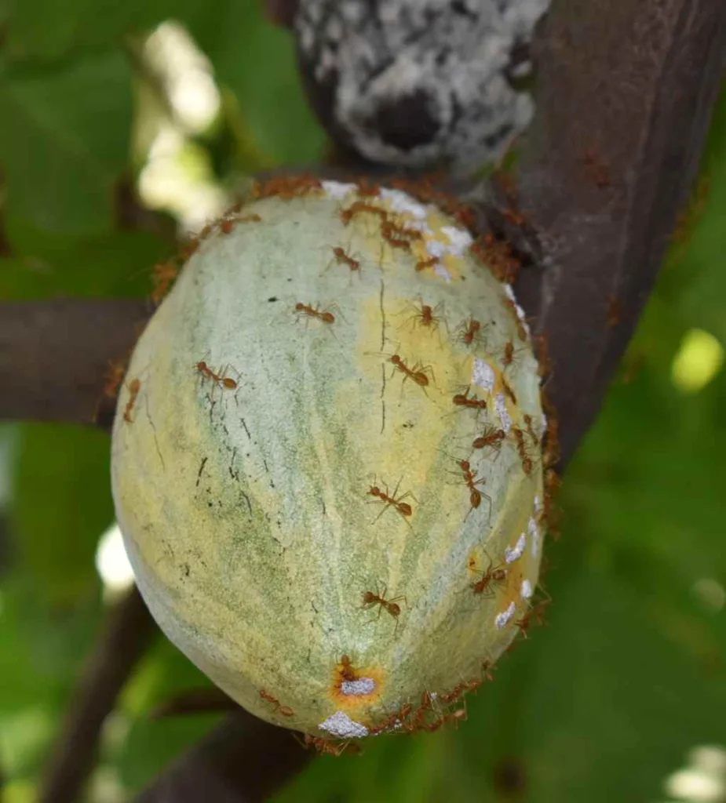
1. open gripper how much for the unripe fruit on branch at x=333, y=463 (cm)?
7.1 centimeters.
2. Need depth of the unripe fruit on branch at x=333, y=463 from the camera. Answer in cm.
24.4 centimeters.
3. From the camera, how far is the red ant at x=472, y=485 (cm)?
24.9 centimeters.
